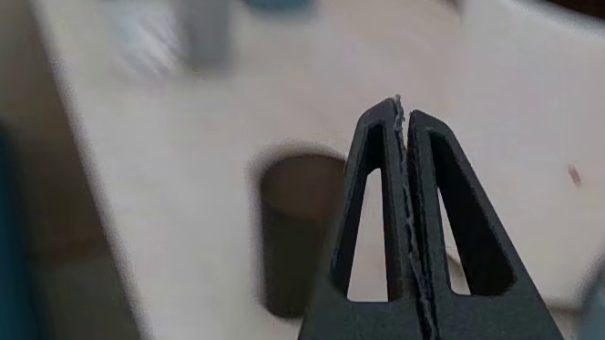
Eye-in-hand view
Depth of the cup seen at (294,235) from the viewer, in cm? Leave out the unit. 40.5
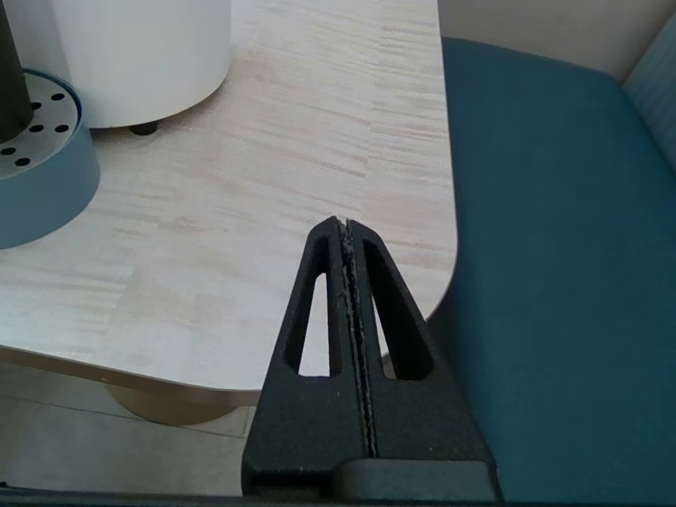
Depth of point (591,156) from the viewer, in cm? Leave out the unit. 99.6
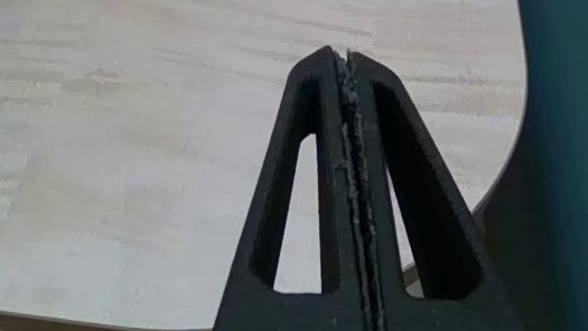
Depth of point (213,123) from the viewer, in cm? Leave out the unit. 29.1
